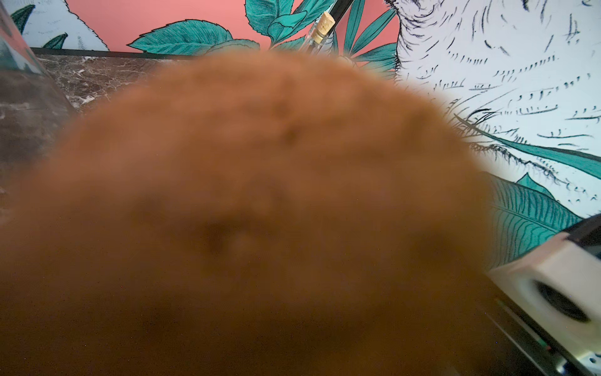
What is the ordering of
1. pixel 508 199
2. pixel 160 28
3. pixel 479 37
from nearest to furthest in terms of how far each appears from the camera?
pixel 160 28 → pixel 479 37 → pixel 508 199

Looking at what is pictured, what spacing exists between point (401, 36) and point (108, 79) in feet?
2.28

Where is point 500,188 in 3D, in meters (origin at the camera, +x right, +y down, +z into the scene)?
(0.515, 0.015, 0.527)

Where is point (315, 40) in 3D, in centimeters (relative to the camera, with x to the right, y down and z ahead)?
(3.2, -21.3, 33.8)

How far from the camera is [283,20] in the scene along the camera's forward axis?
60.9 cm

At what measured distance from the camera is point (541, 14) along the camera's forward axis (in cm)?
41.2

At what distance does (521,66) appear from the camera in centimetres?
44.7

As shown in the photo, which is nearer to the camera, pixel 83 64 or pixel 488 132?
pixel 83 64

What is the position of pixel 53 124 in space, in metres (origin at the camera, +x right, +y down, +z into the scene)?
(-0.175, -0.039, 0.152)

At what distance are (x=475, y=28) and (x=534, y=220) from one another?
1.450 feet

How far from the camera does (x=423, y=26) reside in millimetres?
543

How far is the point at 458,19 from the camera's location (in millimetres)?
495

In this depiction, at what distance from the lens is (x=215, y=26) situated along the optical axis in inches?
20.23

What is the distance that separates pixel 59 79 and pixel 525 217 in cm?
98.6

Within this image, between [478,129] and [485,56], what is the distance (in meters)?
0.15

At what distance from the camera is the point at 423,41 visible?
0.55 metres

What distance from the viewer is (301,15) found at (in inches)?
24.87

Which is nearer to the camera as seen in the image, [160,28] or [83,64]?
[83,64]

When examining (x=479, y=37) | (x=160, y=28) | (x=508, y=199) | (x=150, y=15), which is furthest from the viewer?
(x=508, y=199)

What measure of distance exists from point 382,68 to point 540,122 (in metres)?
0.38

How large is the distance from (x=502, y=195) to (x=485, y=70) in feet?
0.94

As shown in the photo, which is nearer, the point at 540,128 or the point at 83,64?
the point at 83,64

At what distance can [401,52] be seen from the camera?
594 millimetres
